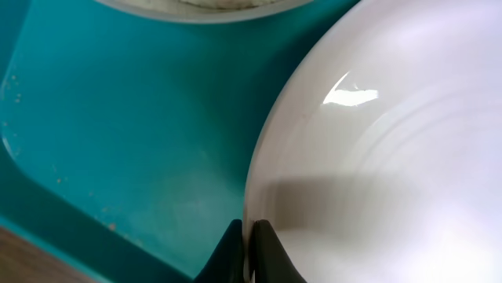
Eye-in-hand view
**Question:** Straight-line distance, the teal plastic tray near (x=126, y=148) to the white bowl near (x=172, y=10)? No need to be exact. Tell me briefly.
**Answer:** Close to 6 centimetres.

